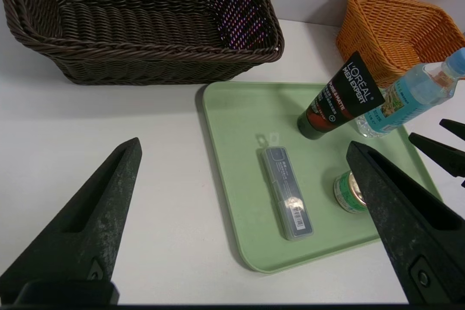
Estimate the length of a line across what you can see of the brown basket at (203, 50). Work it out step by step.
Actual size ≈ 28.3 cm
Edges: (20, 42), (283, 42)
Size in pixels = 283 - 20 = 263 px
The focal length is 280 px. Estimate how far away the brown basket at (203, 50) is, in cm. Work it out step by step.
Distance = focal length × actual size / size in pixels = 280 × 28.3 / 263 = 30.1 cm
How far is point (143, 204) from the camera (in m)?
0.31
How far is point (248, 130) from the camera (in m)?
0.40
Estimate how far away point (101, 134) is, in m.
0.33
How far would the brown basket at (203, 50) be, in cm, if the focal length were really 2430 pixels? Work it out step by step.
Distance = focal length × actual size / size in pixels = 2430 × 28.3 / 263 = 261.5 cm
